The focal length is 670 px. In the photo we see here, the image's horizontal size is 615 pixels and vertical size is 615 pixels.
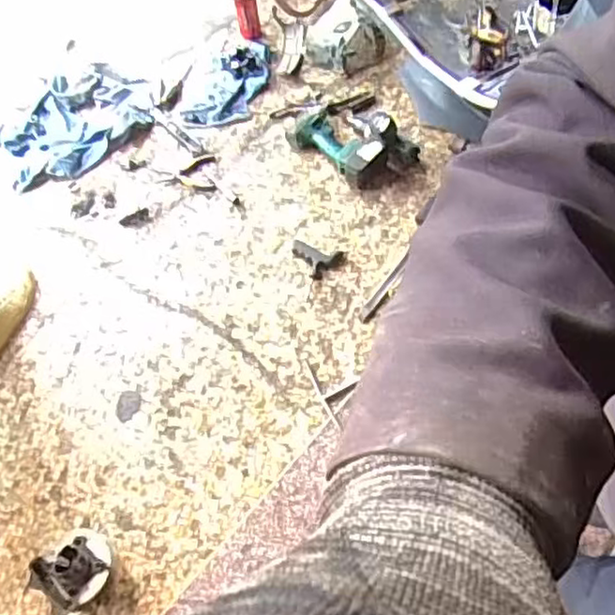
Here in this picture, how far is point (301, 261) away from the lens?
5.008 ft

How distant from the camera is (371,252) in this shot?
154.6 centimetres

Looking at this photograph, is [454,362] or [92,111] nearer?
[454,362]

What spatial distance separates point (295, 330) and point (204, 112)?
0.691m

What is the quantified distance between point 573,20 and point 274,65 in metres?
0.842

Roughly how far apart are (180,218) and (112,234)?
16.2 cm

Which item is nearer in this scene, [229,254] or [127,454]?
[127,454]

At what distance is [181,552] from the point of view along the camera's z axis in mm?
1266

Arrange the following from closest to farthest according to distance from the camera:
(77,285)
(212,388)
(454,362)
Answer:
(454,362) < (212,388) < (77,285)

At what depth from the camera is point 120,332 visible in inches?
58.40

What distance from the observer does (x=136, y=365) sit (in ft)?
4.725

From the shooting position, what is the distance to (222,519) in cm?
128.5

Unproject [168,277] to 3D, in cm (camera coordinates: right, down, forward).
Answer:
(-31.6, -6.8, 153.4)

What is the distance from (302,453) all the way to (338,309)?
1.067 feet

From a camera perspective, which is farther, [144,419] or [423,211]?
[423,211]

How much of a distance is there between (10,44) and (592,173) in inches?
77.27

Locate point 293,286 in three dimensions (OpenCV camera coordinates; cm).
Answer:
(-3.0, -4.8, 151.2)

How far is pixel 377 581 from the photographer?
0.402ft

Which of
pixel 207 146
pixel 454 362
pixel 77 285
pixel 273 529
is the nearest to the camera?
pixel 454 362

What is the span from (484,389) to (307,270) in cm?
135.0

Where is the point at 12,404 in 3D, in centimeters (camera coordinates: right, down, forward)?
(-61.2, 20.0, 142.6)

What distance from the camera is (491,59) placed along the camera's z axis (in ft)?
4.539

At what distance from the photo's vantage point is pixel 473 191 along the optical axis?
24.5cm
